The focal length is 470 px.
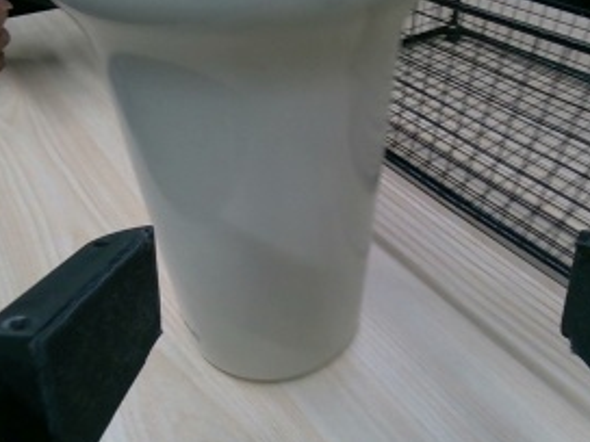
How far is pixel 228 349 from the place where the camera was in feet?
0.571

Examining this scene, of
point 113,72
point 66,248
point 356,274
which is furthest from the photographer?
point 66,248

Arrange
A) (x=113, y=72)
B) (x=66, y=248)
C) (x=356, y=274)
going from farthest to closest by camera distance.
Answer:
(x=66, y=248), (x=356, y=274), (x=113, y=72)

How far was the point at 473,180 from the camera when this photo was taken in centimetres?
27.7

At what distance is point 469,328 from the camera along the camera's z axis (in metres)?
0.203

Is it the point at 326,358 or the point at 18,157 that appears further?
the point at 18,157

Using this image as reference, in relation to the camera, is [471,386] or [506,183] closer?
[471,386]

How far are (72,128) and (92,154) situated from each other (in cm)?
3.9

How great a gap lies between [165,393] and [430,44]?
1.211ft

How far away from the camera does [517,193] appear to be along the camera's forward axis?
0.873ft

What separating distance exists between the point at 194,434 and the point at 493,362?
0.120m

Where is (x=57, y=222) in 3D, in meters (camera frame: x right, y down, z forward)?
(-0.127, 0.000, 0.257)

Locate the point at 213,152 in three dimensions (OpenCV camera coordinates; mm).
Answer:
(-19, -16, 114)

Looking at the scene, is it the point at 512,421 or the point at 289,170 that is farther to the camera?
the point at 512,421

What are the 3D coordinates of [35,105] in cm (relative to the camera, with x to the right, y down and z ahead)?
(-19.0, -8.6, 35.2)

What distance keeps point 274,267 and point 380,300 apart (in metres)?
0.089

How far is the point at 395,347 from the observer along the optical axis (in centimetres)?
19.7

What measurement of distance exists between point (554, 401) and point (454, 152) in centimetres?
16.6

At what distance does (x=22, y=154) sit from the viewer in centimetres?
30.4

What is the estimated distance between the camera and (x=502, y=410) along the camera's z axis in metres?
0.176

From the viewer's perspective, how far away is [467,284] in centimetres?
22.0

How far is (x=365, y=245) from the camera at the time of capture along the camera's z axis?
6.59 inches

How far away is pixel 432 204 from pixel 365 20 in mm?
179
